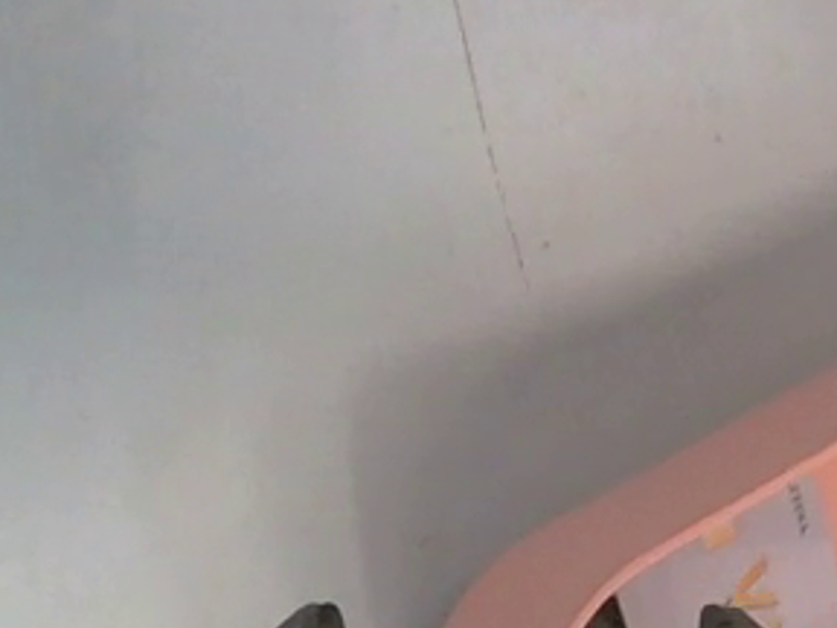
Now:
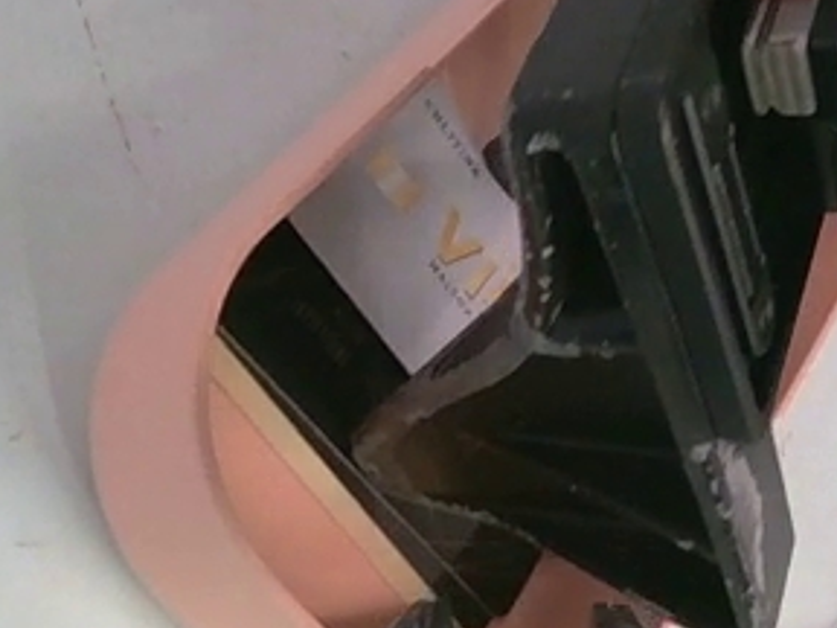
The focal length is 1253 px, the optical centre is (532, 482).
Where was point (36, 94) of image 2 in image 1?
[449, 228]
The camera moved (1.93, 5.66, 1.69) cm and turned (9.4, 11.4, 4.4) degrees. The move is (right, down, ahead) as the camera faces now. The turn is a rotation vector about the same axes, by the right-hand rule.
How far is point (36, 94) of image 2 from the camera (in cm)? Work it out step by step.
In image 1: (449, 228)
Lens distortion: small
Without the rotation = (449, 228) rotated by (-9.4, -11.4, -4.4) degrees = (184, 449)
Disparity in y = 449 - 94 = 355 px
Pixels from centre = 449 - 482 = -33 px
Depth = (focal length * move down - pixels from centre * move ahead) / disparity = (1253 * 5.66 - (-33) * 1.69) / 355 = (7091.98 - (-55.77)) / 355 = 7147.75 / 355 = 20.1 cm
